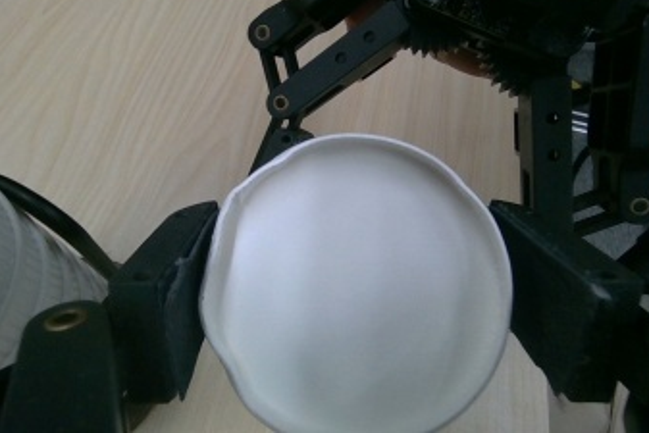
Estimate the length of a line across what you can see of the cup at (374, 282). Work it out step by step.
True size ≈ 5.8 cm
Endpoints: (203, 282), (511, 282)
Size in the image = 511 - 203 = 308 px
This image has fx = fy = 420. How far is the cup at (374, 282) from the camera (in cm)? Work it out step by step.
Distance from the camera = focal length * true size / size in the image = 420 * 5.8 / 308 = 7.9 cm
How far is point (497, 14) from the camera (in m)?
0.111
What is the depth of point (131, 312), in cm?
6.7
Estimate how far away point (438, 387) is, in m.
0.076
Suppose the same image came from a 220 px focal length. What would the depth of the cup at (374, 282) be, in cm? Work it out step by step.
Distance from the camera = focal length * true size / size in the image = 220 * 5.8 / 308 = 4.1 cm
